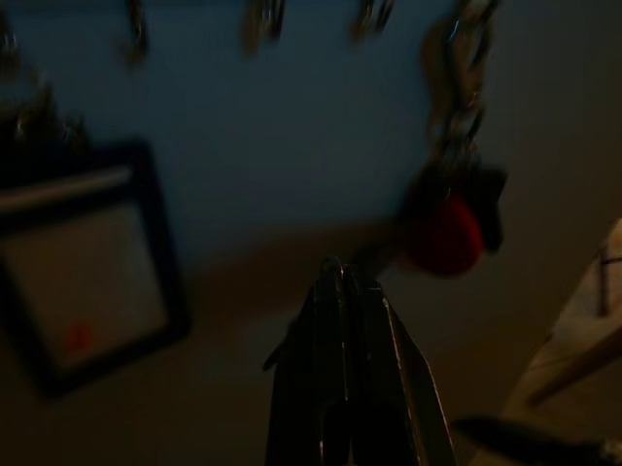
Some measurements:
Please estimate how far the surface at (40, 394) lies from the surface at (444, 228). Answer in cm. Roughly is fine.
16 cm.
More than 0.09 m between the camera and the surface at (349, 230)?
Yes.
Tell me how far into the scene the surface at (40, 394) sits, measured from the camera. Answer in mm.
124 mm.
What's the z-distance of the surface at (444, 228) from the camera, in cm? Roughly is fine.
17 cm.
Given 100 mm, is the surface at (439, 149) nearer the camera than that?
No.
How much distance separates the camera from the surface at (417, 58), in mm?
134 mm.
